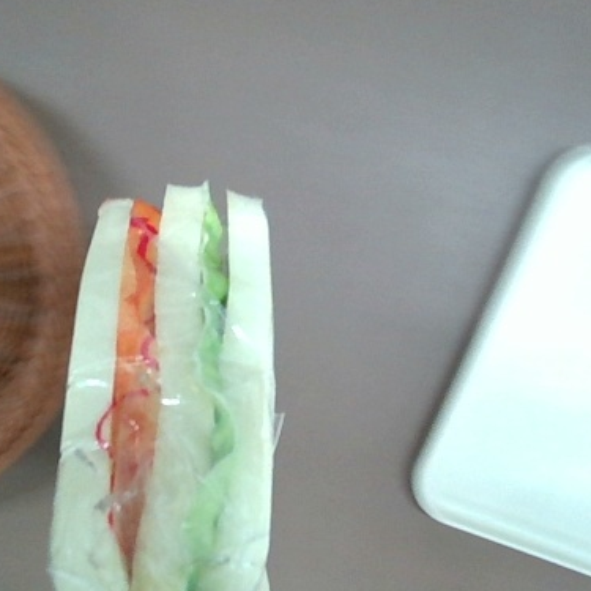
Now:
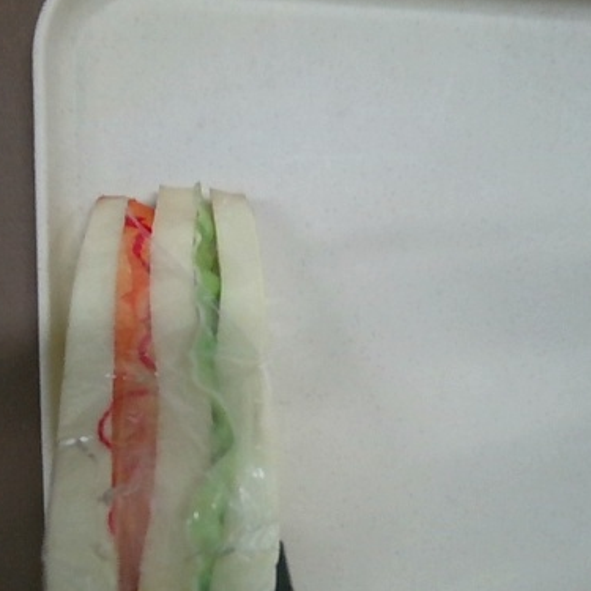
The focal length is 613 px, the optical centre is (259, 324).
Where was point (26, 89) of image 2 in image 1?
[536, 189]
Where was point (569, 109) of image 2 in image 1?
out of view
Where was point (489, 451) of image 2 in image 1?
out of view
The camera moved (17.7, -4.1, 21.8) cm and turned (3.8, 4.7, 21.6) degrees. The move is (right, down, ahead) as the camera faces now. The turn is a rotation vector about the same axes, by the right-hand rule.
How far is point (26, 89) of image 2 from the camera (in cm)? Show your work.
Same point in image 1: (536, 189)
Lens distortion: small
Without the rotation = (536, 189) rotated by (-3.8, -4.7, -21.6) degrees = (417, 155)
Shift in x = 417 - 26 = 391 px
Pixels from centre = 417 - 259 = 158 px
Depth = (focal length * move right - pixels from centre * move ahead) / shift = (613 * 17.7 - 158 * 21.8) / 391 = (10850.1 - 3444.4) / 391 = 7405.7 / 391 = 18.9 cm
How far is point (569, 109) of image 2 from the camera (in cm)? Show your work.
Same point in image 1: out of view, so can't triangulate
Estimated depth ~ 20.7 cm
